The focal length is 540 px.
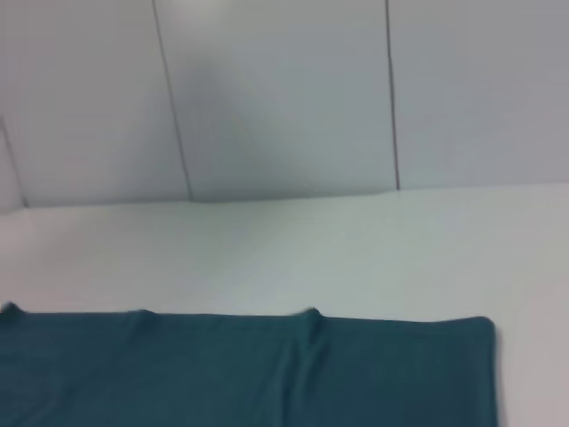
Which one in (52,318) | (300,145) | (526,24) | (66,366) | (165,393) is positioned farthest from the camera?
(300,145)

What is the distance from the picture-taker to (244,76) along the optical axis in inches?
35.80

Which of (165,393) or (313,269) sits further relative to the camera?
(313,269)

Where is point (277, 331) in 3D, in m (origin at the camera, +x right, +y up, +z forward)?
(-0.011, -0.110, 0.514)

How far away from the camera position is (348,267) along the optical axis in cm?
64.1

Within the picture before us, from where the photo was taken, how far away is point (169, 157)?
1001 millimetres

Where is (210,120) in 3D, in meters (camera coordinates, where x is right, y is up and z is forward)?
(-0.140, 0.168, 0.953)

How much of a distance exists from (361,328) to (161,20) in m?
0.66

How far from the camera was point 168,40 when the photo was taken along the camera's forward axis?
91.9 cm

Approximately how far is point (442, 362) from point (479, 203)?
1.426ft

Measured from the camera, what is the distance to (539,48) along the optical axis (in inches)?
31.67

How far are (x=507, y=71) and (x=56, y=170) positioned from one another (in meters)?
0.84

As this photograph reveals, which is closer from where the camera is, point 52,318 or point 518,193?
point 52,318

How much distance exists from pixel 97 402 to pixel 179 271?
0.27 m

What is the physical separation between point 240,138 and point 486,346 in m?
0.61

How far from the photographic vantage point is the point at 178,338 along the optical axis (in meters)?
0.53

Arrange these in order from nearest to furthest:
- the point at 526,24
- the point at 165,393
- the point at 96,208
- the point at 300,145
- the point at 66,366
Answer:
the point at 165,393 < the point at 66,366 < the point at 526,24 < the point at 300,145 < the point at 96,208

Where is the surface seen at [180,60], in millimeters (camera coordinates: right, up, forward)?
(-188, 265, 928)

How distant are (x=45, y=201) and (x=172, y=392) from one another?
802 millimetres

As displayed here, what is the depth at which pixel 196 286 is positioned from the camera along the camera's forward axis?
64.6 centimetres

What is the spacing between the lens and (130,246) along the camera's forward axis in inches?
32.25

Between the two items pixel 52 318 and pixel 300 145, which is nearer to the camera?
pixel 52 318

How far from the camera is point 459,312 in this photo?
50.6 cm
